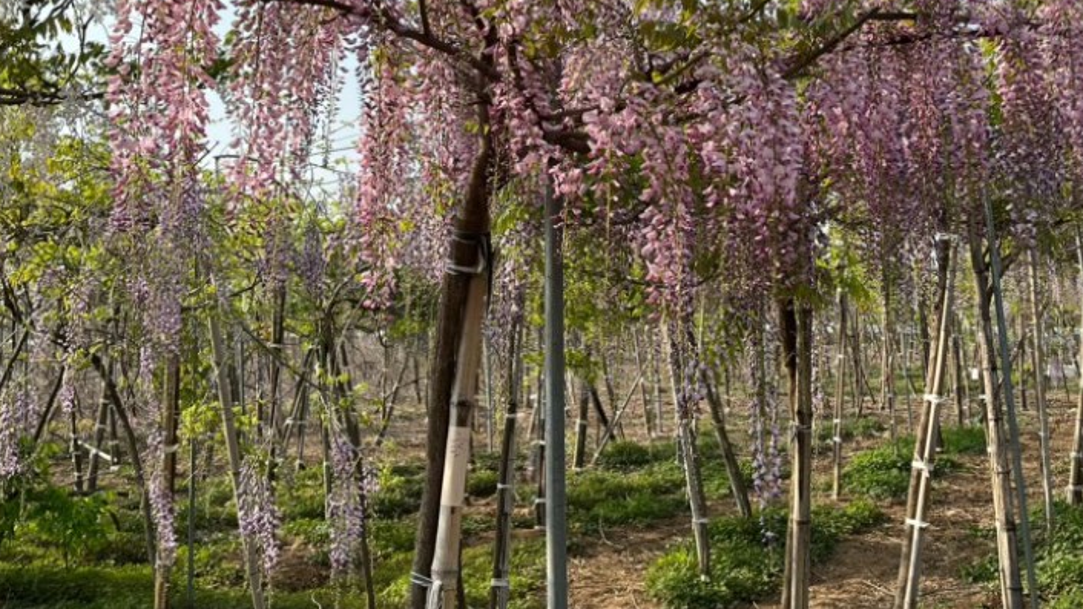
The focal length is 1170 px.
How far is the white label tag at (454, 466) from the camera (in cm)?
295.5
